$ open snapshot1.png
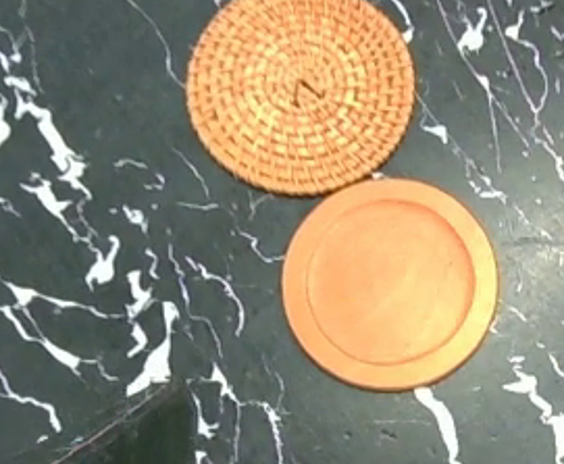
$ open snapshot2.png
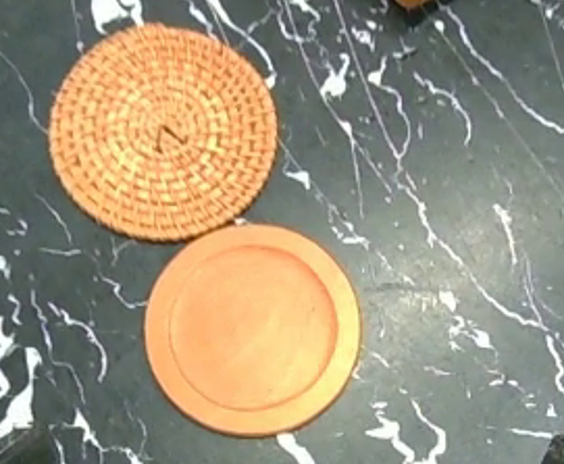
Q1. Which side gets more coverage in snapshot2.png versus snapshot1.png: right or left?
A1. right

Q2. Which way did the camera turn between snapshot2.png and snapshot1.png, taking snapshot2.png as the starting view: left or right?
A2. left

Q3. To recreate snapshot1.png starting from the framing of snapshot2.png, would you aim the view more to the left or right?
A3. left

